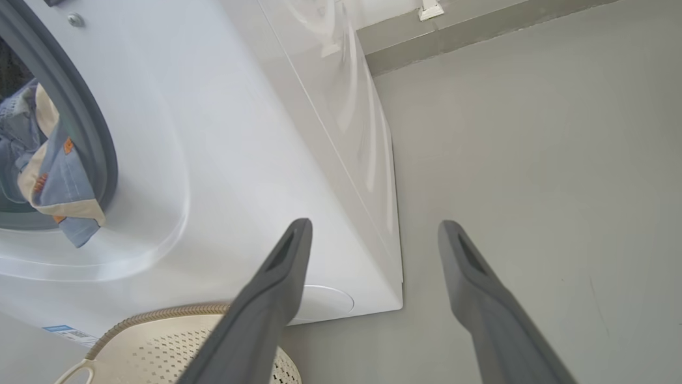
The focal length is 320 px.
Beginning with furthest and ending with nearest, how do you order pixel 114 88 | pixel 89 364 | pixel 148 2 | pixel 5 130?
pixel 89 364 > pixel 5 130 > pixel 114 88 > pixel 148 2

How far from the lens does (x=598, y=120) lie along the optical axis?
50.2 centimetres

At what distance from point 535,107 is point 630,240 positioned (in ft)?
1.01

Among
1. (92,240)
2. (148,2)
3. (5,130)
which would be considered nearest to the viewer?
(148,2)

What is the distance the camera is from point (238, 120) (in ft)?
0.71

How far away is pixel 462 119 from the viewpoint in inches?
25.20

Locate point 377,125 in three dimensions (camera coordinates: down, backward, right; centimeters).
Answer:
(-11.2, -53.7, 6.2)

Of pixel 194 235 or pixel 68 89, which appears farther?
pixel 194 235

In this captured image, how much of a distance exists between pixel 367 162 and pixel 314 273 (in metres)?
0.15

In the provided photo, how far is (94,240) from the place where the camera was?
35.9cm

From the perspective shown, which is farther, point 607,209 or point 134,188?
point 607,209

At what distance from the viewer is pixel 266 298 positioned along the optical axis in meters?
0.08

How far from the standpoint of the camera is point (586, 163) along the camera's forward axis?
460mm

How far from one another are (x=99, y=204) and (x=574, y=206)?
564 millimetres

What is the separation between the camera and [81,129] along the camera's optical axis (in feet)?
0.82

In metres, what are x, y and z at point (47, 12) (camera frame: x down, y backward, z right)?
(-0.107, -0.188, -0.175)

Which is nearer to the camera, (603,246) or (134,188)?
(134,188)

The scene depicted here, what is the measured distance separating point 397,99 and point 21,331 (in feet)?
3.32

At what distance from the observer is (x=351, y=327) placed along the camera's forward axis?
17.77 inches

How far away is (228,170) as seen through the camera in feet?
0.82

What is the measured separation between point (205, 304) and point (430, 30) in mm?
788

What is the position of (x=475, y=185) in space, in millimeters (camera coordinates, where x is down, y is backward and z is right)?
(-10, -520, 224)

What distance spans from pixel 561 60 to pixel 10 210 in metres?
0.92
